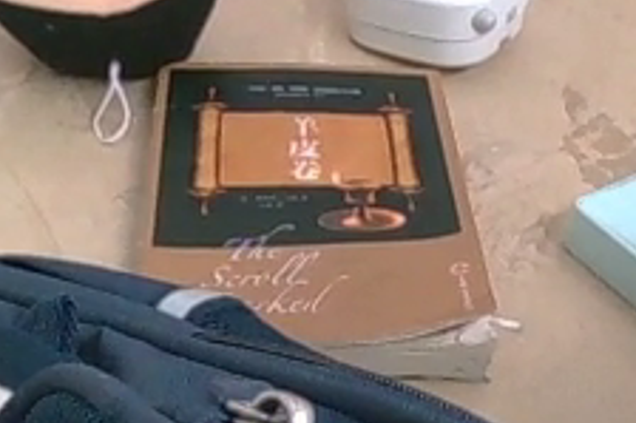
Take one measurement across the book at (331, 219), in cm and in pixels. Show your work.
Actual size: about 14.5 cm
Edges: (148, 212), (471, 226)
Apparent size = sqrt((471 - 148)^2 + (226 - 212)^2) = 323 px
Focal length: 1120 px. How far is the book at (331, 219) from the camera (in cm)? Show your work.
Distance from the camera = focal length * actual size / apparent size = 1120 * 14.5 / 323 = 50.3 cm
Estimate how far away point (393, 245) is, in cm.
48.5
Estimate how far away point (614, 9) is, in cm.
70.9
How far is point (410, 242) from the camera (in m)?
0.487
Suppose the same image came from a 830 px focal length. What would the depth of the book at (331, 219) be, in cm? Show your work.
Distance from the camera = focal length * actual size / apparent size = 830 * 14.5 / 323 = 37.3 cm
